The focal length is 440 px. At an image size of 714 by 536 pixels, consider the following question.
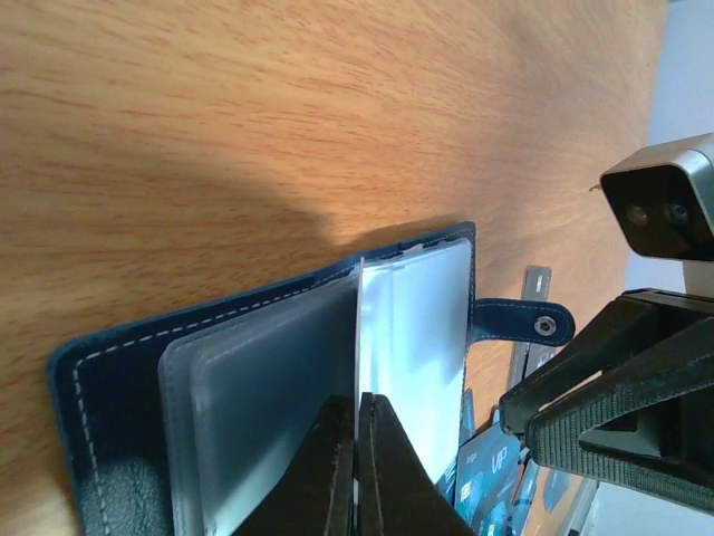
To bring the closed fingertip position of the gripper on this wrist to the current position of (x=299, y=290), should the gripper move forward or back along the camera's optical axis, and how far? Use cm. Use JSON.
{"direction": "forward", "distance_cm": 1.7}

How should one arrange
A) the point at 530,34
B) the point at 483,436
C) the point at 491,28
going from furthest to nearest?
the point at 483,436, the point at 530,34, the point at 491,28

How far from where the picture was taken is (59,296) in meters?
0.07

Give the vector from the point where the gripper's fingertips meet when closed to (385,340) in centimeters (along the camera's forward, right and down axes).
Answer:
(4.0, 0.9, -1.0)

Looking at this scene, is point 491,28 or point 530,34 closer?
point 491,28

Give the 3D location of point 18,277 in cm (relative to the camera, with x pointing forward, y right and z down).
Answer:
(6.8, -5.3, 0.2)

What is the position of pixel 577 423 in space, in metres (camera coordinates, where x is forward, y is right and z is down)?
(0.142, 0.073, 0.052)

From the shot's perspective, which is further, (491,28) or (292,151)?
(491,28)

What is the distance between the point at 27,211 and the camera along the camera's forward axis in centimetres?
6.8

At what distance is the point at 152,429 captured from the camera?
84 mm

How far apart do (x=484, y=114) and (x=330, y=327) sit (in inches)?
4.99

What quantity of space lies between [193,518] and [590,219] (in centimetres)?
40.3

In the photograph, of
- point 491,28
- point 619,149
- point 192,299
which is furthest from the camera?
point 619,149

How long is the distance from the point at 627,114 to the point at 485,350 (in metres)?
0.39

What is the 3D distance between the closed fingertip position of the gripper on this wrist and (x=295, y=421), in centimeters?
2.1

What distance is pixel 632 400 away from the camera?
5.50 inches

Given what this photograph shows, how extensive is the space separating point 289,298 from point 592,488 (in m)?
0.82

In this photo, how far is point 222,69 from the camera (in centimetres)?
9.0

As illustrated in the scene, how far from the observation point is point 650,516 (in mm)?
728

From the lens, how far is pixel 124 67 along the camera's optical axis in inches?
2.96

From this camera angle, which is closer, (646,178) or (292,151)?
(292,151)

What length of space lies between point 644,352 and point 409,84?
121mm

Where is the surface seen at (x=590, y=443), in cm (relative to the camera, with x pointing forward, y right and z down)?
(14.8, 8.1, 6.1)

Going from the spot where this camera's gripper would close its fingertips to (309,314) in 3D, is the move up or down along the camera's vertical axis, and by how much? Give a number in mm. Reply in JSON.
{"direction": "up", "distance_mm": 21}

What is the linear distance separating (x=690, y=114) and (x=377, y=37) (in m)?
0.69

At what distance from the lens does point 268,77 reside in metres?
0.10

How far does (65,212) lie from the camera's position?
0.235ft
